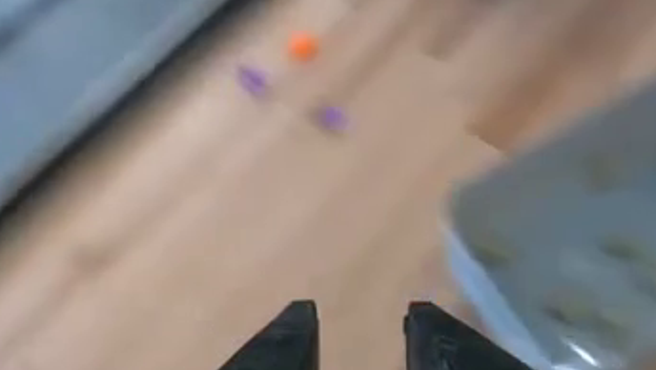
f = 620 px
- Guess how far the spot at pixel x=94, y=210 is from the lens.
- about 50 centimeters
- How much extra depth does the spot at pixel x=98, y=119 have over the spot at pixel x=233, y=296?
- about 8 centimeters
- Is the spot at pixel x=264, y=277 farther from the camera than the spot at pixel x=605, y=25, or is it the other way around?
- the spot at pixel x=605, y=25
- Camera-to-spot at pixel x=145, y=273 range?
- about 46 centimeters
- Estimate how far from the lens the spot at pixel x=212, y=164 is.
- about 51 centimeters
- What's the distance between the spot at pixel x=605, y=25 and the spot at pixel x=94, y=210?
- about 45 centimeters
